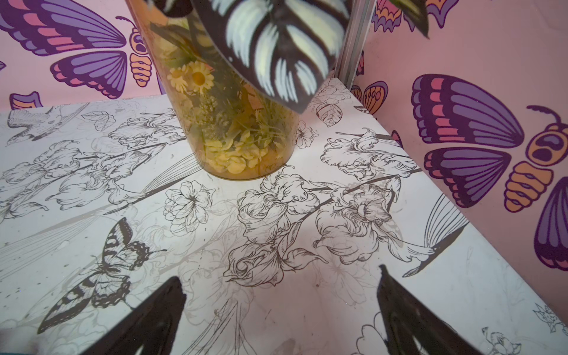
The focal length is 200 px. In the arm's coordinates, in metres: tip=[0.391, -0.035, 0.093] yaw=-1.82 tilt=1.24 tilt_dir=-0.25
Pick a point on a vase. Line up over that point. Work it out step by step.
Vase: pixel (239, 128)
Spot straight below the gripper: (279, 325)
Error right in the picture ≈ -0.042 m
Error up in the picture ≈ 0.141 m
Picture right, in the arm's axes = (cos(yaw), sin(yaw)) = (cos(-1.82), sin(-1.82)) = (-0.247, -0.969)
Picture up, in the arm's axes = (-sin(yaw), cos(yaw)) = (0.969, -0.247)
Move = error right × picture right + error up × picture up = -0.042 × (-0.247, -0.969) + 0.141 × (0.969, -0.247) = (0.147, 0.006) m
Goal = tip + move = (0.391, -0.035) + (0.147, 0.006) = (0.538, -0.029) m
Distance to move = √(0.147² + 0.006²) = 0.147 m
Lined up already (within 0.02 m)? 0.147 ≥ 0.02, so no
